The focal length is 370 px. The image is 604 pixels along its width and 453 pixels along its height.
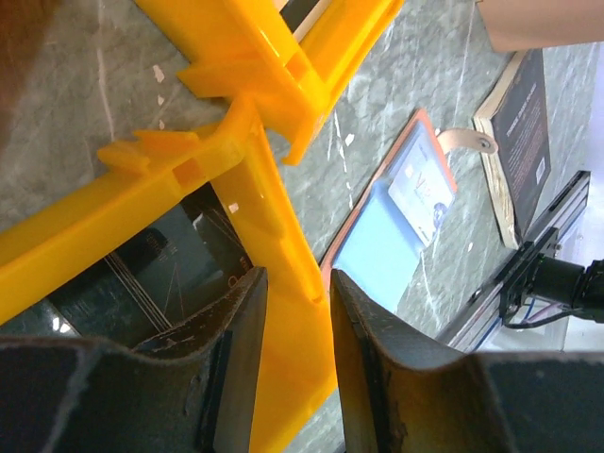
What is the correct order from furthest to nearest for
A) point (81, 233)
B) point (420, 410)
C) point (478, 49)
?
point (478, 49) > point (81, 233) > point (420, 410)

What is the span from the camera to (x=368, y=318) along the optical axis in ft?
0.308

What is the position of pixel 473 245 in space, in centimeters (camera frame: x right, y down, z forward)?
(19.7, 1.9, 42.1)

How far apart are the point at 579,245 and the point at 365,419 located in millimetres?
925

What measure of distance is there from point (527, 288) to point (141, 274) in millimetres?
568

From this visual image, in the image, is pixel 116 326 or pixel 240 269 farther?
pixel 240 269

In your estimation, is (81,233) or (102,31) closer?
(81,233)

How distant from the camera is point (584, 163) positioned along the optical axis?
2.266ft

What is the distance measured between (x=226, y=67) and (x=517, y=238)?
44.7 cm

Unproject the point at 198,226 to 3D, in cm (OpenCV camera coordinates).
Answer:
(-4.8, -0.1, 17.4)

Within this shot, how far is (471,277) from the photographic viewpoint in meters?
0.438

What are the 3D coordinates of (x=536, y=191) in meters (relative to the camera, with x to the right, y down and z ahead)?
(0.311, -0.050, 0.483)

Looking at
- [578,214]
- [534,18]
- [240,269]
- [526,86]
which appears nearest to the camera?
[240,269]

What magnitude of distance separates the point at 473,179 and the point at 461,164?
0.035m

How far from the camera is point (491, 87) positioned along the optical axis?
1.191ft

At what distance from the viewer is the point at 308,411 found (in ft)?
0.502

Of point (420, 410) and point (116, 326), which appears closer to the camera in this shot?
point (420, 410)

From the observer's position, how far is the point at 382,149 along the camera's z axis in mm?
272

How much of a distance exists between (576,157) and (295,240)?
66.5cm

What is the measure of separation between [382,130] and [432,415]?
24.5 centimetres

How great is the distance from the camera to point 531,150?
44.0 cm

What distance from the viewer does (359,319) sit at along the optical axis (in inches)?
3.75

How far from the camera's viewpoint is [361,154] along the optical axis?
25.8 cm
